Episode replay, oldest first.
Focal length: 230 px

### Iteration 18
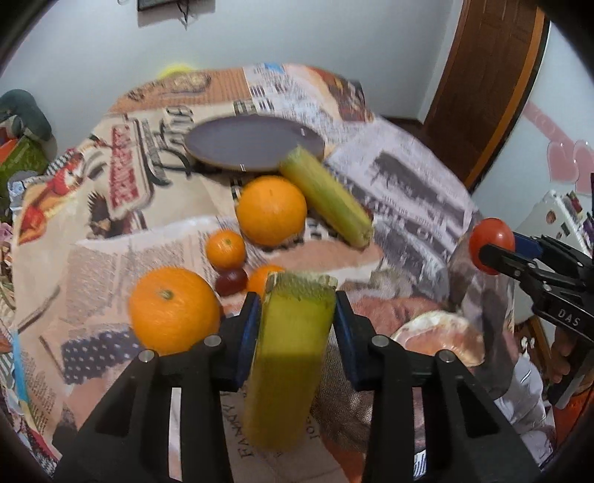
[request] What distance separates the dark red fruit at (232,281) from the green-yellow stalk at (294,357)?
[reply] Around 9.5 cm.
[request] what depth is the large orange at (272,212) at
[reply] The camera is 18.5 cm from the large orange at (272,212).
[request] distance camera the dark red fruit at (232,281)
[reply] Estimated at 17.1 cm.
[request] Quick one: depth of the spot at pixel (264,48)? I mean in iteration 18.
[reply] It's roughly 95.3 cm from the lens.
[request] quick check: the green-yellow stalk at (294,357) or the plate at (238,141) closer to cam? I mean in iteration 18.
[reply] The green-yellow stalk is closer to the camera.

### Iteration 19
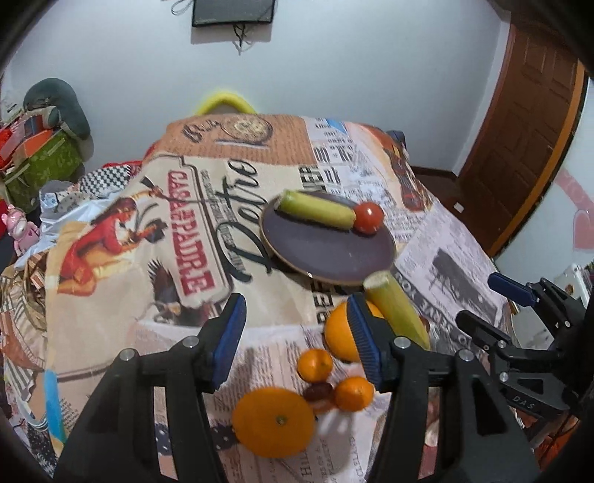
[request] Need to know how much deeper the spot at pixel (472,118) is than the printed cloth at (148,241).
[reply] I'd say 114.8 cm.

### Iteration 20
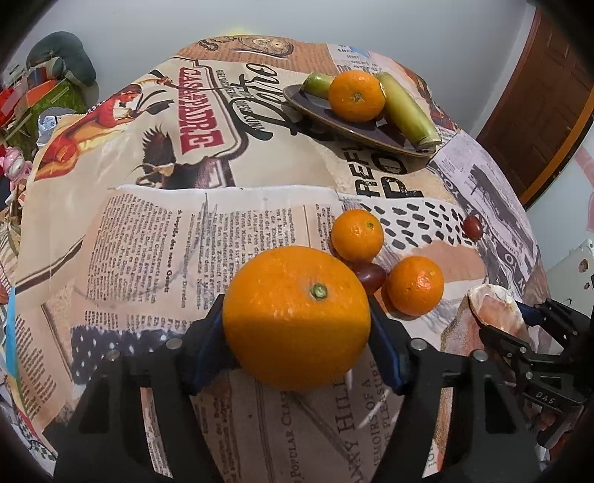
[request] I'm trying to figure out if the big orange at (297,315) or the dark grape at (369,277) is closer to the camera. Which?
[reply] Going with the big orange.
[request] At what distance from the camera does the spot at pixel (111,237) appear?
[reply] 11.9 cm from the camera.
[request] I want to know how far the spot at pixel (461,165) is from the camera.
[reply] Close to 25.2 cm.
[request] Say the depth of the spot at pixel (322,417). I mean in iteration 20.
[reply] It's about 8.9 cm away.
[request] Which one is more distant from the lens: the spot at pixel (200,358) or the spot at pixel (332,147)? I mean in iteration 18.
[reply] The spot at pixel (332,147) is the more distant one.

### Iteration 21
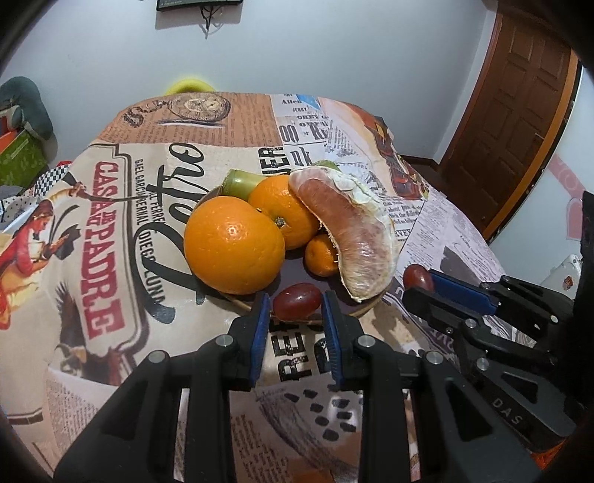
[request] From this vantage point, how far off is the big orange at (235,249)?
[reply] Estimated at 12.0 cm.
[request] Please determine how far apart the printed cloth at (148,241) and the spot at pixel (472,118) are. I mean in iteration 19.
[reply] Looks like 239.4 cm.
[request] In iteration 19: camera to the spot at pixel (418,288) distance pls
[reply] The spot at pixel (418,288) sits about 28.8 cm away.
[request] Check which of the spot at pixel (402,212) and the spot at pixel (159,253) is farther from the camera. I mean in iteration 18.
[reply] Probably the spot at pixel (402,212).
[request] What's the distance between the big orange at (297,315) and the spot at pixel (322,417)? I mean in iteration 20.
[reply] 6.6 cm or so.
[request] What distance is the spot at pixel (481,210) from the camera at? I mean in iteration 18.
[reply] The spot at pixel (481,210) sits about 102.1 cm away.
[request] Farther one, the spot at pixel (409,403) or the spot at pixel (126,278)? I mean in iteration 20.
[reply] That's the spot at pixel (126,278).
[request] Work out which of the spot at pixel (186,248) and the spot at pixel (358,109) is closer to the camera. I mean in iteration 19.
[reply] Looks like the spot at pixel (186,248).
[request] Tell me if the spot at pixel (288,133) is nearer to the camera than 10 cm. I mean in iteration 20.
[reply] No
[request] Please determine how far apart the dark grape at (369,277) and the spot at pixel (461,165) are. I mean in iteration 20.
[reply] About 26.1 cm apart.
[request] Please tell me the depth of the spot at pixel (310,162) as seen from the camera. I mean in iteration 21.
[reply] Around 34.0 cm.
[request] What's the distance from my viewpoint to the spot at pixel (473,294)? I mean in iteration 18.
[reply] Roughly 21.6 cm from the viewpoint.
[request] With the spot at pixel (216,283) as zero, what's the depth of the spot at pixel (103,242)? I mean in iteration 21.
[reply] Around 3.6 cm, I think.
